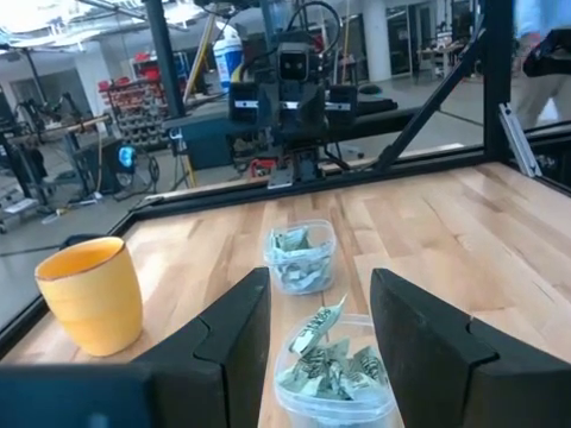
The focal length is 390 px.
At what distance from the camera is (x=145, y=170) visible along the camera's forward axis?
3.323 m

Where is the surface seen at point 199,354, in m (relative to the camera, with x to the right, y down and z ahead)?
(-0.014, 0.022, 0.060)

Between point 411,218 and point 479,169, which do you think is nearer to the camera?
point 411,218

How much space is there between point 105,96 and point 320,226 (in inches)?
135.91

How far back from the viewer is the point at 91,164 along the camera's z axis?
3.279 metres

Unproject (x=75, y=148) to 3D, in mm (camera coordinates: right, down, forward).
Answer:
(-1812, -569, 3313)

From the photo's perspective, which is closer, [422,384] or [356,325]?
[422,384]

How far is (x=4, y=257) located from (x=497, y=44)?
2953mm

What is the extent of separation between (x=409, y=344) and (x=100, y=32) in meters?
3.794

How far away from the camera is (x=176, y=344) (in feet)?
0.210

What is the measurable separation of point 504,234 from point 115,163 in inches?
132.51

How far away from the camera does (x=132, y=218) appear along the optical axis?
1.889ft

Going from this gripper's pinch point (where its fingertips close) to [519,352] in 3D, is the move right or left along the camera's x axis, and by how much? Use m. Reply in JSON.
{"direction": "right", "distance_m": 0.027}

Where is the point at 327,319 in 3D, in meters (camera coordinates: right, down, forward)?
(0.027, 0.067, 0.246)

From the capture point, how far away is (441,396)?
0.218ft

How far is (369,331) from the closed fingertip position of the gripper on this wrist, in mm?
190

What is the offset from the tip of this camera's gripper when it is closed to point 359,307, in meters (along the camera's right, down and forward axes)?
(0.052, 0.058, 0.213)

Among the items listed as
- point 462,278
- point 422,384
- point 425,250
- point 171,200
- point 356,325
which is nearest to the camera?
point 422,384

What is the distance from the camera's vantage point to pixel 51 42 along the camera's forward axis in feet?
10.504

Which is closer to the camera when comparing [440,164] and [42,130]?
[440,164]

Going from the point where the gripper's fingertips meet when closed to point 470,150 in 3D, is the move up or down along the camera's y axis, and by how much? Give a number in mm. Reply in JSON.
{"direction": "up", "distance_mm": 112}

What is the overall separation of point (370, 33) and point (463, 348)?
3.267 metres

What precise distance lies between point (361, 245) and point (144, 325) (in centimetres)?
22.7

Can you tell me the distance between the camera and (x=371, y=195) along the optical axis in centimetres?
49.9

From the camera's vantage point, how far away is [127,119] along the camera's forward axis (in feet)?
10.654

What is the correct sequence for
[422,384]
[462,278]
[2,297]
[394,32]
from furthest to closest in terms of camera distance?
[394,32]
[2,297]
[462,278]
[422,384]

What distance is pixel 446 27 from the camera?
2975mm
